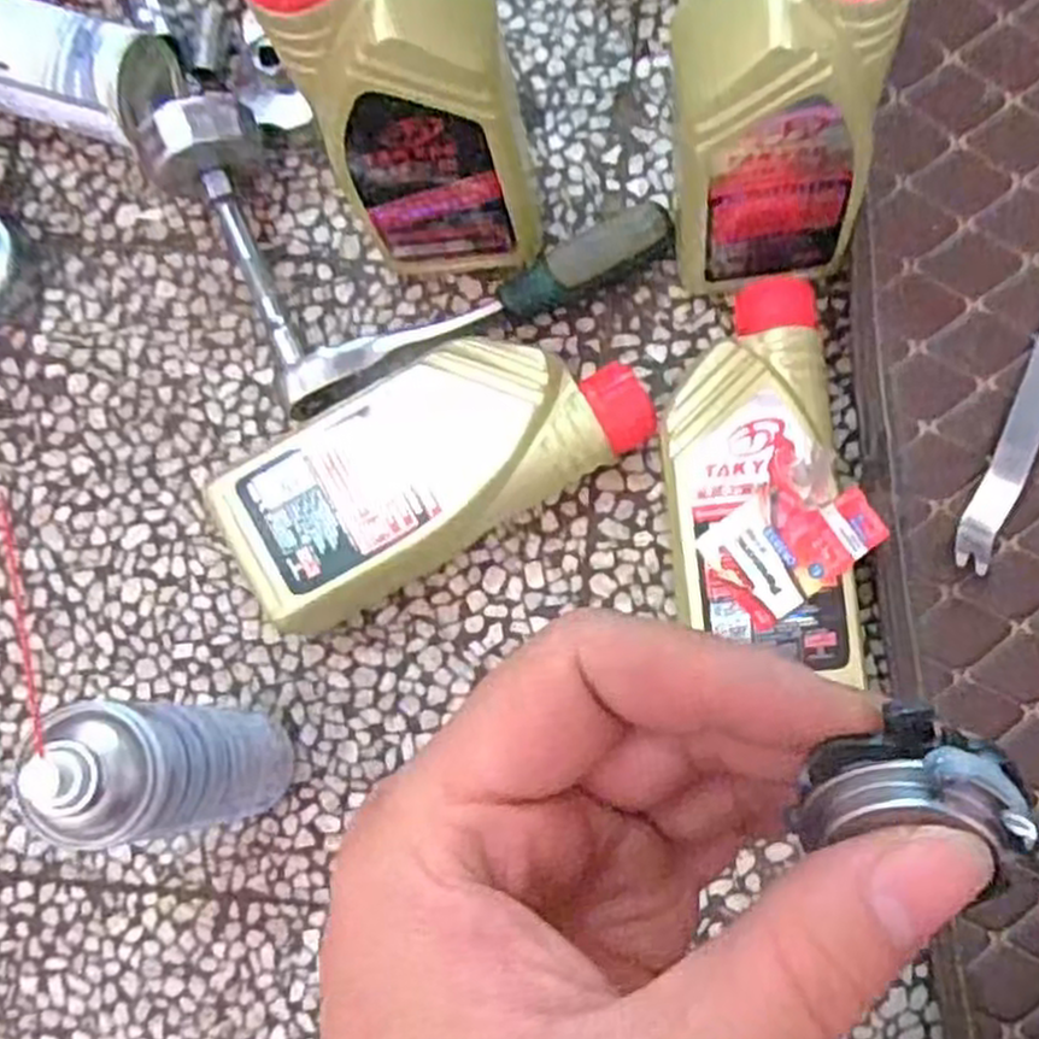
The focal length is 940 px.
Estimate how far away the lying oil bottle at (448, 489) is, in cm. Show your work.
Endpoints: (249, 589), (627, 364)
Real size ≈ 25.3 cm
Size in pixels = √((627 - 249)² + (589 - 364)²) = 440 px
Depth = focal length · real size / size in pixels = 940 · 25.3 / 440 = 54.0 cm
